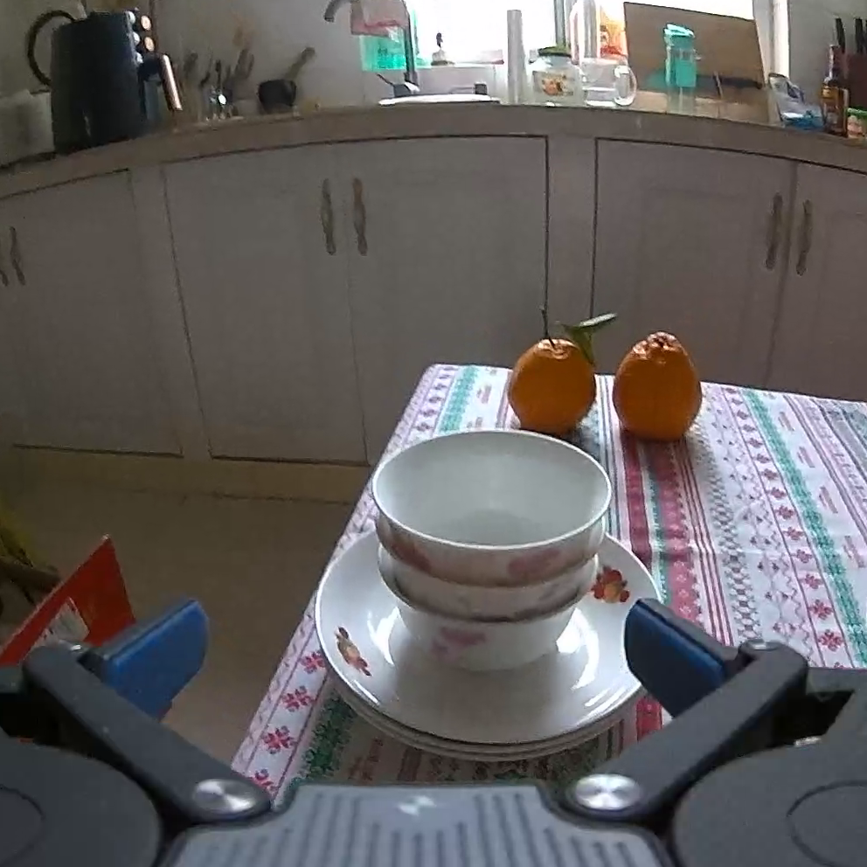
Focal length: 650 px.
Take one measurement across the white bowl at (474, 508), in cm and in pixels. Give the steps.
Real size ≈ 10.6 cm
Edge pixels: (378, 508), (607, 508)
Size in pixels = 607 - 378 = 229 px
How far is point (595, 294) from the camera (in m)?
1.153
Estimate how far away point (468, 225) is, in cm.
112.7
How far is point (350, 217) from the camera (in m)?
1.150
